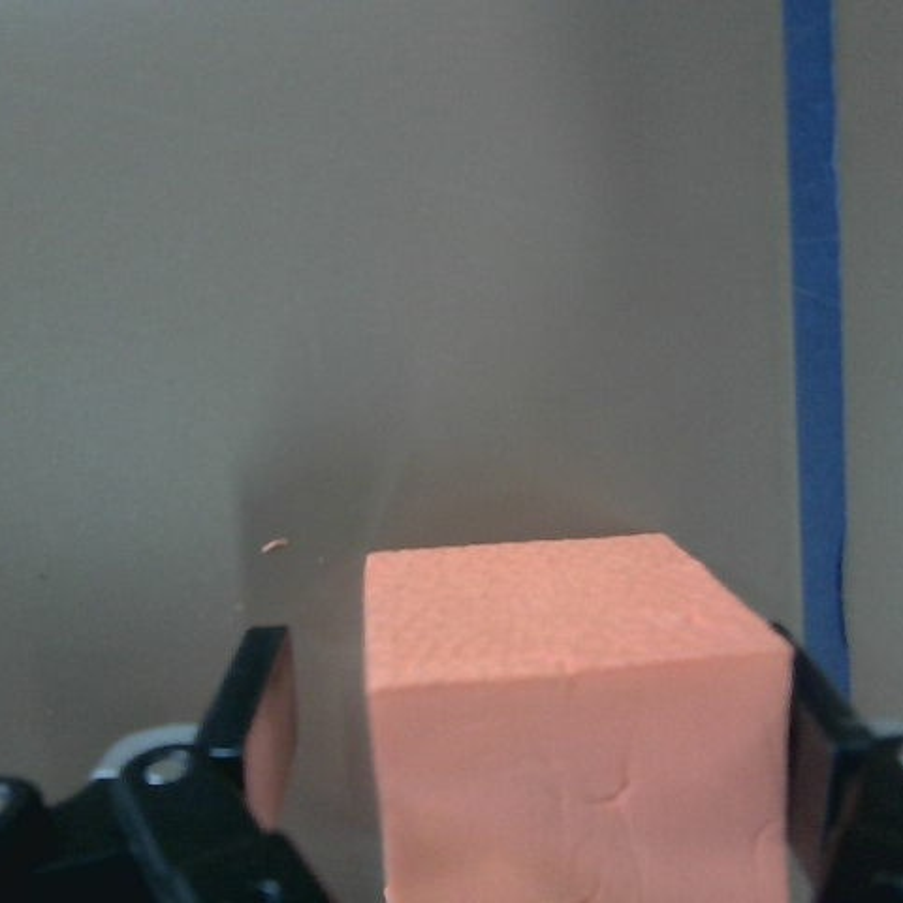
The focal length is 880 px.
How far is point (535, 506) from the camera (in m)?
0.176
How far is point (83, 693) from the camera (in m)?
0.176
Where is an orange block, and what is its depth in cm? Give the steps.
Pixel: (578, 700)
Opposite edges: (369, 718), (787, 718)
Size in pixels = 787 - 369 = 418 px
Actual size ~ 5.8 cm
Depth = focal length * actual size / size in pixels = 880 * 5.8 / 418 = 12.2 cm
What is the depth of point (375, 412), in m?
0.171
